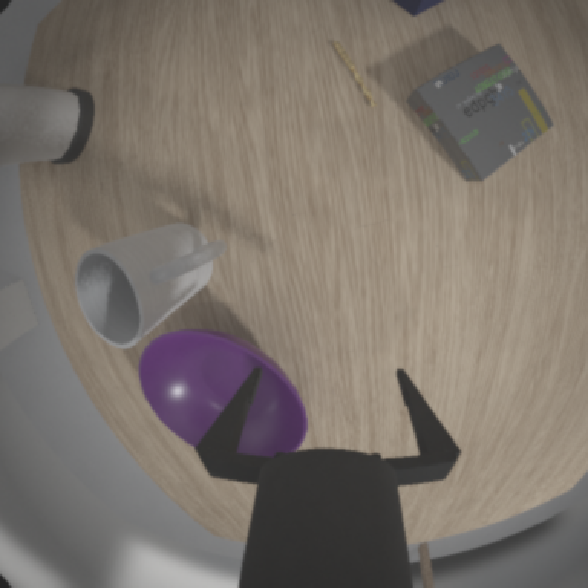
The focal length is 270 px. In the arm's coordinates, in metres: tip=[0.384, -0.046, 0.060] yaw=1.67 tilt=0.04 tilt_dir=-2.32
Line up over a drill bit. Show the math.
Drill bit: pixel (352, 69)
Spot straight below the gripper: (332, 315)
Gap right in the picture ≈ 0.014 m
Gap up in the picture ≈ 0.205 m
Picture right, in the arm's axes = (cos(yaw), sin(yaw)) = (cos(1.67), sin(1.67)) = (-0.099, 0.995)
Picture up, in the arm's axes = (-sin(yaw), cos(yaw)) = (-0.995, -0.099)
Move = gap right × picture right + gap up × picture up = 0.014 × (-0.099, 0.995) + 0.205 × (-0.995, -0.099) = (-0.205, -0.006) m
Goal = tip + move = (0.384, -0.046) + (-0.205, -0.006) = (0.179, -0.052) m
Distance to move = √((-0.205)² + (-0.006)²) = 0.205 m
Lined up before the move (within 0.02 m)? 0.205 ≥ 0.02, so no
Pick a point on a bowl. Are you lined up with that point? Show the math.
Bowl: pixel (207, 383)
Spot straight below the gripper: (332, 315)
Gap right in the picture ≈ -0.136 m
Gap up in the picture ≈ -0.087 m
Picture right, in the arm's axes = (cos(yaw), sin(yaw)) = (cos(1.67), sin(1.67)) = (-0.099, 0.995)
Picture up, in the arm's axes = (-sin(yaw), cos(yaw)) = (-0.995, -0.099)
Move = gap right × picture right + gap up × picture up = -0.136 × (-0.099, 0.995) + (-0.087) × (-0.995, -0.099) = (0.100, -0.127) m
Goal = tip + move = (0.384, -0.046) + (0.100, -0.127) = (0.484, -0.173) m
Distance to move = √(0.100² + (-0.127)²) = 0.162 m
Lined up (within 0.02 m)? 0.162 ≥ 0.02, so no
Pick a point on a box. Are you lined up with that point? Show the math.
Box: pixel (481, 112)
Spot straight below the gripper: (332, 315)
Gap right in the picture ≈ 0.106 m
Gap up in the picture ≈ 0.172 m
Picture right, in the arm's axes = (cos(yaw), sin(yaw)) = (cos(1.67), sin(1.67)) = (-0.099, 0.995)
Picture up, in the arm's axes = (-sin(yaw), cos(yaw)) = (-0.995, -0.099)
Move = gap right × picture right + gap up × picture up = 0.106 × (-0.099, 0.995) + 0.172 × (-0.995, -0.099) = (-0.182, 0.088) m
Goal = tip + move = (0.384, -0.046) + (-0.182, 0.088) = (0.202, 0.042) m
Distance to move = √((-0.182)² + 0.088²) = 0.202 m
Lined up (within 0.02 m)? 0.202 ≥ 0.02, so no
